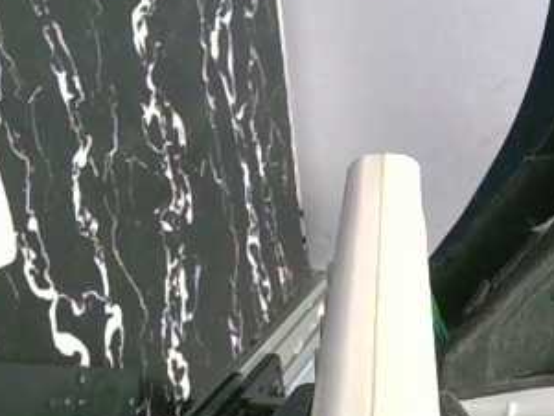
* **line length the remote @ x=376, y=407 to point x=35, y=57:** 15.0 inches.
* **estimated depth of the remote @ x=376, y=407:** 3.7 inches.
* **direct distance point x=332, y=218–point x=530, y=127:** 25.7 inches.
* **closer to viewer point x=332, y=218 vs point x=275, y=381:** Point x=275, y=381.
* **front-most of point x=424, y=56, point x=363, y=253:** Point x=363, y=253.
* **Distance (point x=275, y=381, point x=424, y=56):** 13.6 inches.
